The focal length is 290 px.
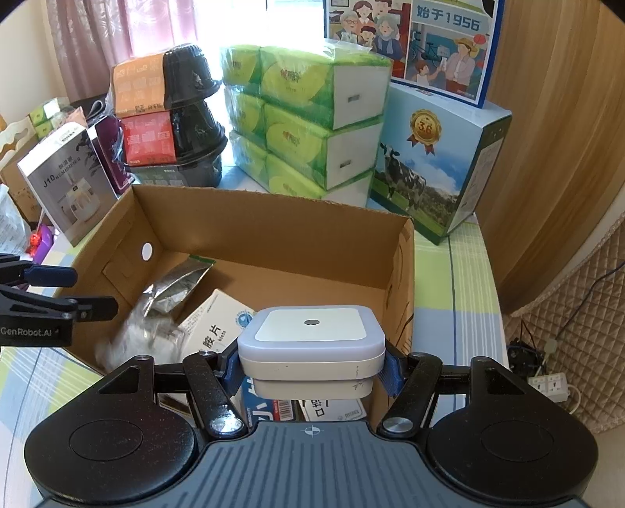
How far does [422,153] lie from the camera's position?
340 mm

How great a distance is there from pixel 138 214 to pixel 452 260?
1.461 feet

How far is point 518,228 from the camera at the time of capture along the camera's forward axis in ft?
1.873

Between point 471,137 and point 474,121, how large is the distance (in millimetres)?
20

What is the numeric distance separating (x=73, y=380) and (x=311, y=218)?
0.389m

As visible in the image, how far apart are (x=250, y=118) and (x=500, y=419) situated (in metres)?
0.450

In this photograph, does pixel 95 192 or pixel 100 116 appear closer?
pixel 95 192

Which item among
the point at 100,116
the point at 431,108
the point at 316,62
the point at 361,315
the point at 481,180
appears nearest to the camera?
the point at 361,315

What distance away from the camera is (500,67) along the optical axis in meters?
0.307

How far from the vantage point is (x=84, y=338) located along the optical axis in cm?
24.6

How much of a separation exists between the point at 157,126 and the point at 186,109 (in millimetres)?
55

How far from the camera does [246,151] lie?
1.516ft

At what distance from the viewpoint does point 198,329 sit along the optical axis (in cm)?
27.1

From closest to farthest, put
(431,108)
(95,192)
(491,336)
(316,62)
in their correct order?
(316,62) → (431,108) → (491,336) → (95,192)

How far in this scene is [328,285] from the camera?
37.3 centimetres

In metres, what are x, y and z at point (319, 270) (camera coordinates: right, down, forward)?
(0.008, 0.000, 0.364)

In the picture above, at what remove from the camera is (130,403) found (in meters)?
0.057

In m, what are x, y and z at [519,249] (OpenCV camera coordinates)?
(0.540, -0.053, 0.624)

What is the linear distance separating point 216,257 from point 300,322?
30.6 centimetres

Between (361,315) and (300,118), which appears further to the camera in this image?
(300,118)

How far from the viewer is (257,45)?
28.4 cm

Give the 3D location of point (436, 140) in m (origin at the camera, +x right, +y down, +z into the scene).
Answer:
(0.152, -0.160, 0.311)

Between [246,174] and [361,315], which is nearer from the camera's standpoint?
[361,315]
